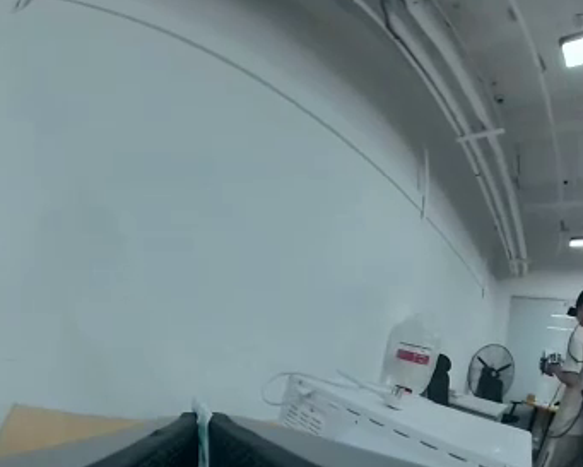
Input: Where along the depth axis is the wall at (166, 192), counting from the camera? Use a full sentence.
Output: The camera is separated from the wall at (166, 192) by 79.6 cm.
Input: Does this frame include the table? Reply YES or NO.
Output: YES
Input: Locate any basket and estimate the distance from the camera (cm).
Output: I can't spot any basket.
